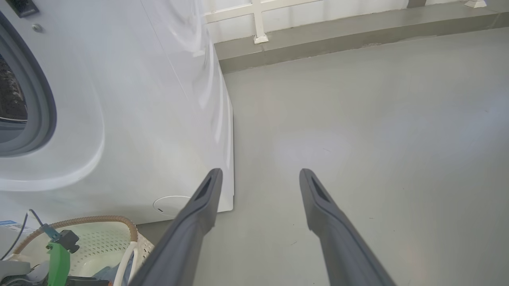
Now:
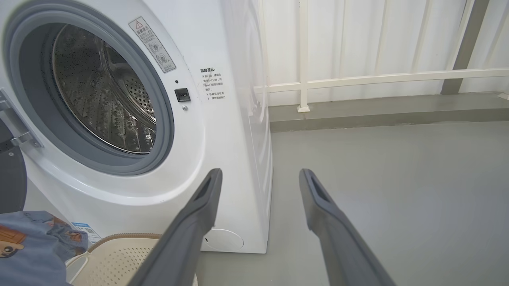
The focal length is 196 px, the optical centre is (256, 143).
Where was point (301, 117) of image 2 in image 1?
[259, 49]
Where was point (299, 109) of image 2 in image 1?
[256, 40]
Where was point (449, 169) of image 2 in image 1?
[417, 88]
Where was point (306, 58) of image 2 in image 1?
out of view
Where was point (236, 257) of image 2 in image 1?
hidden
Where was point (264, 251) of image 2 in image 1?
[230, 207]
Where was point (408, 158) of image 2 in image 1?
[376, 81]
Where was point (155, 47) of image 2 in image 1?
out of view
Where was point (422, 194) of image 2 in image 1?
[392, 117]
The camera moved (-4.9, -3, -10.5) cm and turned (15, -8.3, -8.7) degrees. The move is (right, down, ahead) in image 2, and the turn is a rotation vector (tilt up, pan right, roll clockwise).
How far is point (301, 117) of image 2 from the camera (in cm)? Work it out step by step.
Match in image 1: (259, 49)
Lens distortion: small
Without the rotation = (259, 49) rotated by (-15, 8.3, 8.7) degrees = (296, 109)
Disparity in y = 109 - 117 = -8 px, too small to triangulate
Estimated depth ≈ 105.8 cm
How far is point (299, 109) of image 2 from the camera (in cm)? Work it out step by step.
Match in image 1: (256, 40)
Lens distortion: small
Without the rotation = (256, 40) rotated by (-15, 8.3, 8.7) degrees = (294, 101)
Disparity in y = 101 - 109 = -8 px, too small to triangulate
Estimated depth ≈ 109.0 cm
